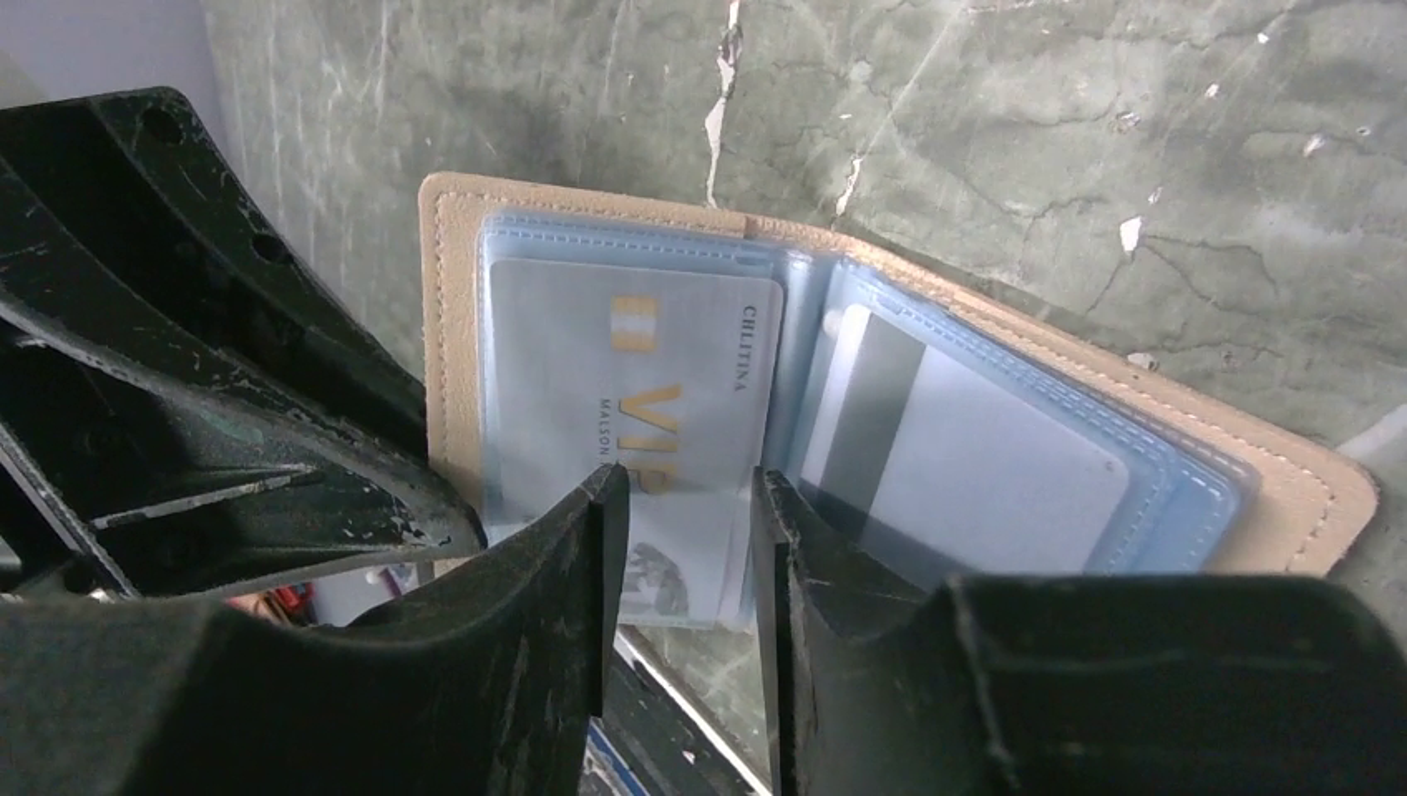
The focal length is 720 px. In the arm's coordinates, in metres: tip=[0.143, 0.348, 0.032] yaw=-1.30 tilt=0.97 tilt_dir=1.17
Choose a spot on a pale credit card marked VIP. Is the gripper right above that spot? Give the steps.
Pale credit card marked VIP: at (621, 382)
Spot straight below the gripper: (695, 482)
Error right in the image ~ -0.007 m
Error up in the image ~ 0.023 m
Image right, in the arm's axes = (cos(yaw), sin(yaw)) = (cos(-1.30), sin(-1.30)) = (0.267, -0.964)
Image up, in the arm's axes = (-sin(yaw), cos(yaw)) = (0.964, 0.267)
Move = error right * image right + error up * image up = -0.007 * (0.267, -0.964) + 0.023 * (0.964, 0.267) = (0.020, 0.013) m
Target = tip + move = (0.143, 0.348) + (0.020, 0.013) = (0.163, 0.361) m
Length of the move = sqrt(0.020**2 + 0.013**2) = 0.024 m
Lined up (within 0.02 m)? 0.024 >= 0.02, so no
